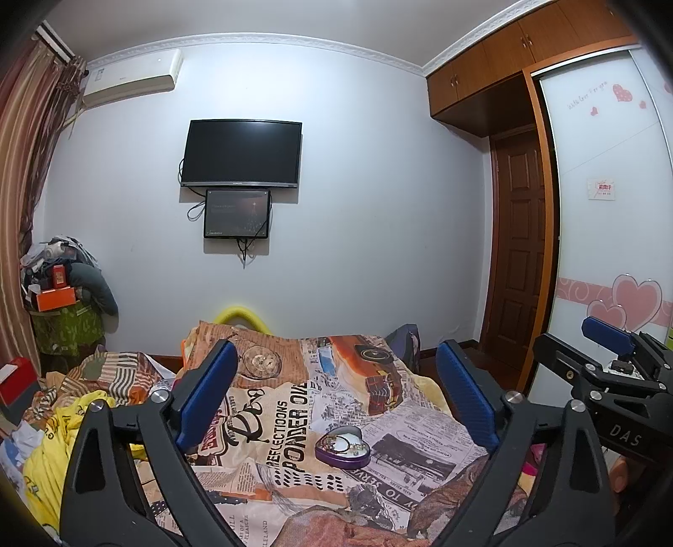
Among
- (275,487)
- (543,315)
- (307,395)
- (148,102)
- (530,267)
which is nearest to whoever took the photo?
(275,487)

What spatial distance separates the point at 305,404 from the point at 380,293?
4.400ft

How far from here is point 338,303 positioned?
173.3 cm

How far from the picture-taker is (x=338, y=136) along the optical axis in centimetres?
158.4

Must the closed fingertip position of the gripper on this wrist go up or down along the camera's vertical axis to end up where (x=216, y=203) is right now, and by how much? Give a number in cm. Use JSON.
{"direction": "up", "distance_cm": 42.5}

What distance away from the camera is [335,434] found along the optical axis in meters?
0.44

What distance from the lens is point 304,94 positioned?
1.47 m

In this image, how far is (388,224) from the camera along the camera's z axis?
1.77 meters

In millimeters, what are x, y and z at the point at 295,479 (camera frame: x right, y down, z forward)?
(-68, 340, 317)

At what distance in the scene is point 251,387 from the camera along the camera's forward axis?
2.120 ft

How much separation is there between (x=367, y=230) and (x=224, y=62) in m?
1.64

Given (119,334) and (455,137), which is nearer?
(119,334)

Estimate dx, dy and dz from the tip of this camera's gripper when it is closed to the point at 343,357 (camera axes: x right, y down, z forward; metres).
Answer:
(0.023, 0.278, 0.768)

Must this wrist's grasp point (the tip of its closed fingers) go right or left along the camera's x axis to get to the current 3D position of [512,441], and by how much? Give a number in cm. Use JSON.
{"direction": "right", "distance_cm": 5.2}

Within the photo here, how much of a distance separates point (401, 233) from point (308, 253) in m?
0.69

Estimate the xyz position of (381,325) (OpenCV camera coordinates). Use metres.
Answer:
(0.325, 0.396, 1.862)

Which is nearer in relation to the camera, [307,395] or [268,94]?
[307,395]

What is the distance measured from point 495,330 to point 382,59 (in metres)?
2.51

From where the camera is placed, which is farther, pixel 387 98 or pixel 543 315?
pixel 387 98

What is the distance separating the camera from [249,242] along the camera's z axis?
4.950ft

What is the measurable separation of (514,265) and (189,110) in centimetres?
268.1

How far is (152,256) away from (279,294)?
0.88m

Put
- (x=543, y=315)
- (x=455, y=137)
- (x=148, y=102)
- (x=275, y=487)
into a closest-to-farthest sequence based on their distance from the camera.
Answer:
(x=275, y=487), (x=543, y=315), (x=148, y=102), (x=455, y=137)

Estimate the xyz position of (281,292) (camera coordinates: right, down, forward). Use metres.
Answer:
(-0.354, 0.132, 1.608)

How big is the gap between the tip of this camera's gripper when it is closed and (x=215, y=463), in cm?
41.9

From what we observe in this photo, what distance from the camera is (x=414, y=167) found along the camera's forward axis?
1.78 metres

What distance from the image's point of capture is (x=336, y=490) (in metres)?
0.31
